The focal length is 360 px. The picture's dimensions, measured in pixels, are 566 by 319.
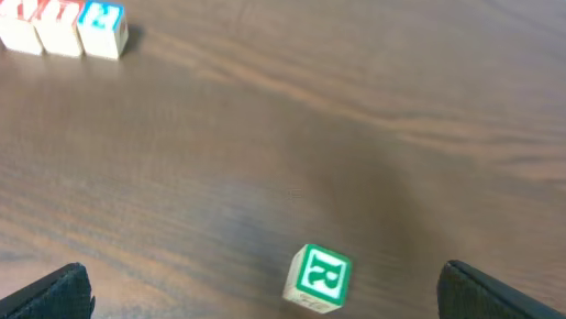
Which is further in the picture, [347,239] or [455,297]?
[347,239]

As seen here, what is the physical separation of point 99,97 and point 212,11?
14.6 centimetres

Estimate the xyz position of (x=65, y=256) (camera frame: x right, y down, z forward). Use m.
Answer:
(-0.134, 0.060, 0.209)

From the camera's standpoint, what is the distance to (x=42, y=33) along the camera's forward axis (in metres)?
0.262

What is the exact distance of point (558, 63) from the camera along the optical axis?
444 mm

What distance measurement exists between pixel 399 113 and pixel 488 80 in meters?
0.132

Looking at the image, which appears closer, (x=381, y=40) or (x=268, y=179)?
(x=268, y=179)

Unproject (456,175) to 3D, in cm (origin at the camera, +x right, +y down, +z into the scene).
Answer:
(14.9, 1.4, 31.7)

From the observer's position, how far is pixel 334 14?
1.286 feet

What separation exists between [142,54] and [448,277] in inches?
11.48

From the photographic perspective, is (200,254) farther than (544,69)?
No

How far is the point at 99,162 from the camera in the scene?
0.801 feet

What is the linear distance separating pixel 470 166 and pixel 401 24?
182 millimetres

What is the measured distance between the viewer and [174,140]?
0.267 meters

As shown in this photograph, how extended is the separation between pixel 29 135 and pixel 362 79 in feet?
0.935

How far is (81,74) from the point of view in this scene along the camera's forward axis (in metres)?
0.276

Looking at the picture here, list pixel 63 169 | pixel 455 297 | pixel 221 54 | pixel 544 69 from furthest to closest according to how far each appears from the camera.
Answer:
pixel 544 69
pixel 221 54
pixel 63 169
pixel 455 297

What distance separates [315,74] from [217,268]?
0.659 ft

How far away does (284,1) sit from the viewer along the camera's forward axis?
15.07 inches

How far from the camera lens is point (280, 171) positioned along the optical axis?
277 millimetres

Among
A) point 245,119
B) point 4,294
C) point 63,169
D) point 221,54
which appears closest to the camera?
point 4,294

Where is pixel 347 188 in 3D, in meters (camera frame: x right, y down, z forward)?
(0.050, 0.023, 0.283)

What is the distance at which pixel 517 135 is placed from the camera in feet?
1.186
